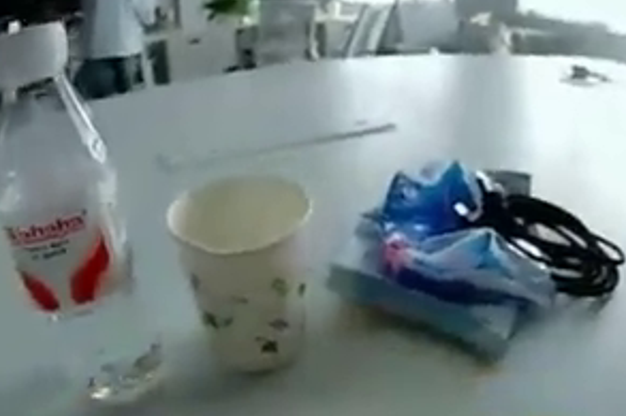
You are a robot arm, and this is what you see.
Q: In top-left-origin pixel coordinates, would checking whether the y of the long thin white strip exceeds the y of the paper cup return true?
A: no
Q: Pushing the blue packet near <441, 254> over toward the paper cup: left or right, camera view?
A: left
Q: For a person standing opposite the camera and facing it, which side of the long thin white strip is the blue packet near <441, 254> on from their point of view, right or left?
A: left
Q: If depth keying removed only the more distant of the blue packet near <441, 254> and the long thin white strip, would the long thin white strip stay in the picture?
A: no
